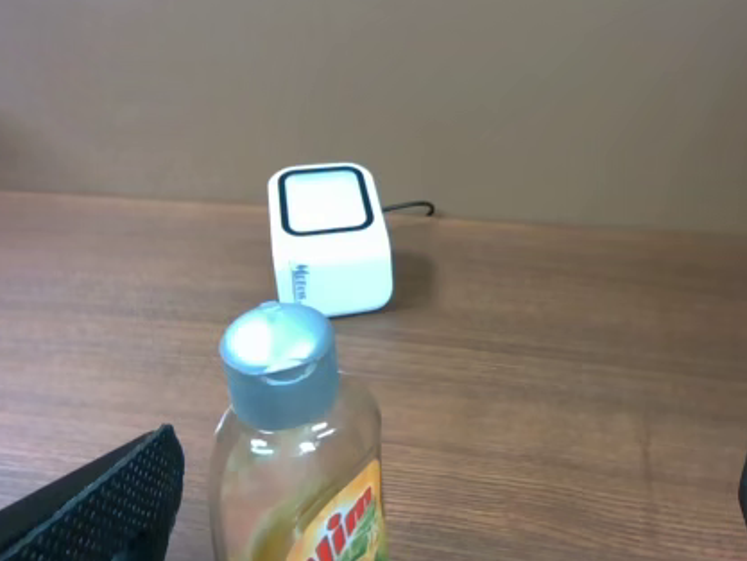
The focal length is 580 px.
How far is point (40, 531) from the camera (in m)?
0.06
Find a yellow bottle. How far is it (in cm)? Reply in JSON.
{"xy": [294, 475], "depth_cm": 16.3}
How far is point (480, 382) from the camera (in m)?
0.39
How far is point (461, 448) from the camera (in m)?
0.34
